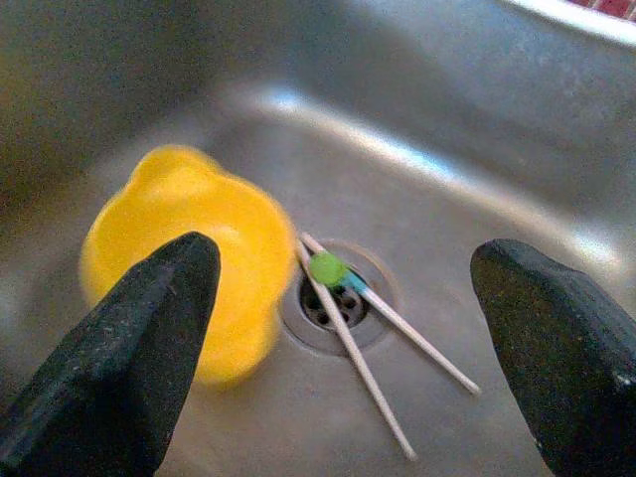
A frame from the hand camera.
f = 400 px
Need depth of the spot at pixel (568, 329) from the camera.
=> 6.6 centimetres.
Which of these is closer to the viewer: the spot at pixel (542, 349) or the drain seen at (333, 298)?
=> The spot at pixel (542, 349).
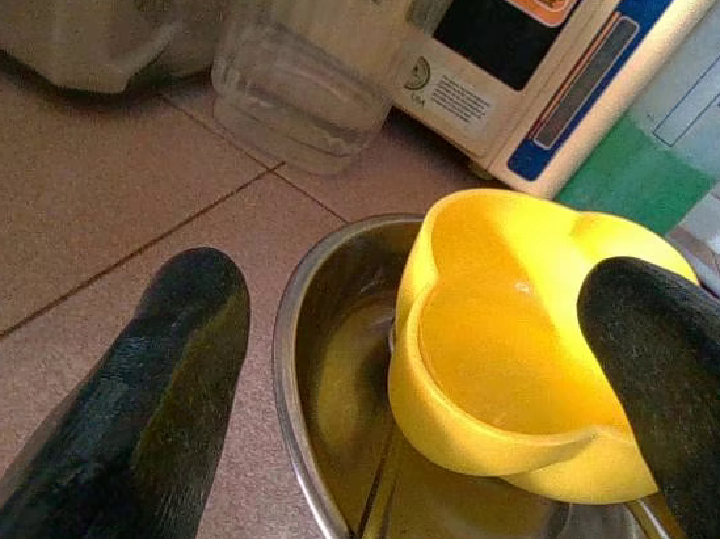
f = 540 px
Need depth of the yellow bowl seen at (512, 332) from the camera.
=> 18.1 centimetres.
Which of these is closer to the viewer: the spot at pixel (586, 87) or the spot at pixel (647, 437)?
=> The spot at pixel (647, 437).
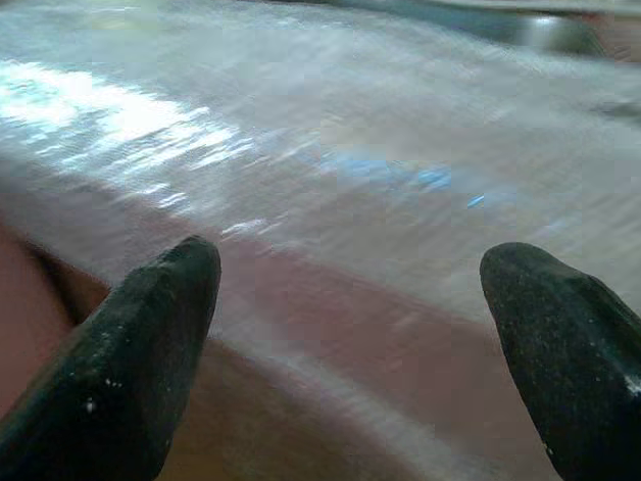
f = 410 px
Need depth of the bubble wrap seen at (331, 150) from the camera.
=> 19.2 centimetres.
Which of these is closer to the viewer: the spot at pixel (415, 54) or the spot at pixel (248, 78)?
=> The spot at pixel (248, 78).
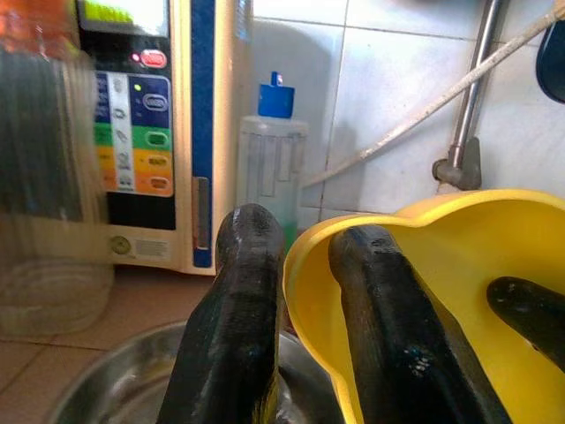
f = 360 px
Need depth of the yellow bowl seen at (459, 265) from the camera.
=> 15.2 centimetres.
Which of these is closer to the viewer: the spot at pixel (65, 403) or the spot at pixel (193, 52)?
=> The spot at pixel (65, 403).
